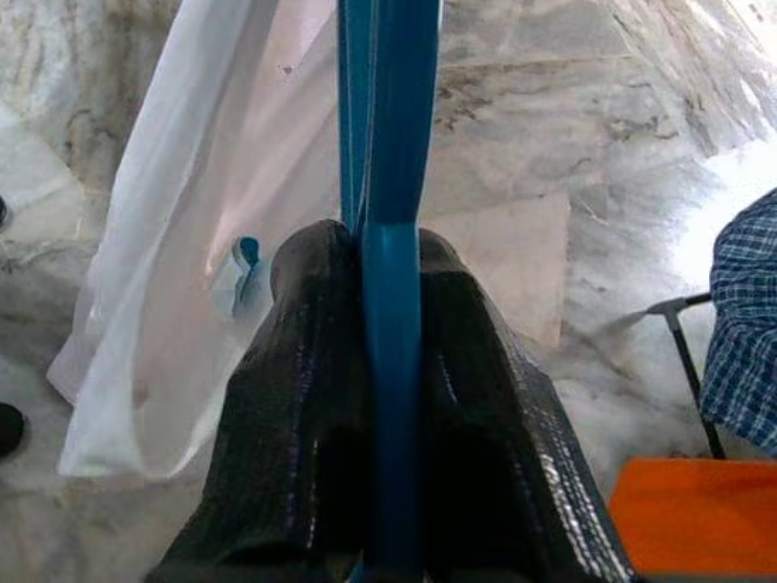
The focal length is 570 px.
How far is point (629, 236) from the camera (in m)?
1.116
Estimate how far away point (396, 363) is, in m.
0.064
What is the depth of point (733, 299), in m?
0.648
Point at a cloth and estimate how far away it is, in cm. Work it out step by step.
Position in the image: (740, 370)
Endpoints: (738, 216), (738, 434)
Span in the image = 434 - 216 = 218 px
Real span ≈ 24.9 cm
Distance = focal length × real span / span in the image = 570 × 24.9 / 218 = 65.1 cm
